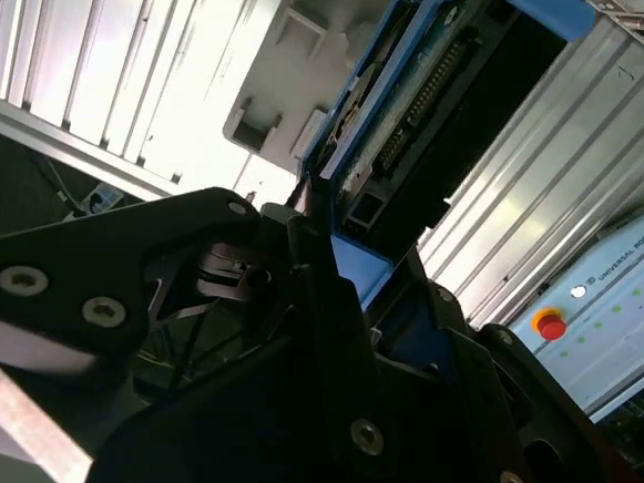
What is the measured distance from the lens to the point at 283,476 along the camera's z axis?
0.197 feet

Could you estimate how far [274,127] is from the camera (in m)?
0.407

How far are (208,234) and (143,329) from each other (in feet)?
0.108

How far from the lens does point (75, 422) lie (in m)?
0.061

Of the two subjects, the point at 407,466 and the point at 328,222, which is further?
the point at 328,222

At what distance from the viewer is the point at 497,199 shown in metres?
0.485

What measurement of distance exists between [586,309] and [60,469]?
573 mm

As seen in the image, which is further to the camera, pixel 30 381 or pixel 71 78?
pixel 71 78

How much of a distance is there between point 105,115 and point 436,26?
0.417m

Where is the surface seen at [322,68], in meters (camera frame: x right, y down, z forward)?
(0.000, -0.162, 0.412)

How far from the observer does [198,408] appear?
64 mm

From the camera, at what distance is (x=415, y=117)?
117 mm

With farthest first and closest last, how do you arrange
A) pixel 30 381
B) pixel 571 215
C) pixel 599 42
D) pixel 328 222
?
pixel 571 215
pixel 599 42
pixel 328 222
pixel 30 381

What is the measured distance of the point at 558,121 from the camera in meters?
0.442

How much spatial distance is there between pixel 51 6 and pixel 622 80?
54.0cm

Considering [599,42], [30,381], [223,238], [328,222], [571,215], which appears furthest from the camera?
[571,215]

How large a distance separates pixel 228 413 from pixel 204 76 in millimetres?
419

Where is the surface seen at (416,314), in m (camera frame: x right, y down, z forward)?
(0.026, 0.020, 0.119)

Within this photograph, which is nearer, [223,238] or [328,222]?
[223,238]

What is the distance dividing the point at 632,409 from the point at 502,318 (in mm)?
1622

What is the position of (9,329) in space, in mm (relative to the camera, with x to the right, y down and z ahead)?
(-43, 12, 60)

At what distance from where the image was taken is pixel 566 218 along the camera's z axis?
0.495 metres

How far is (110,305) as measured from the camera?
6.9cm
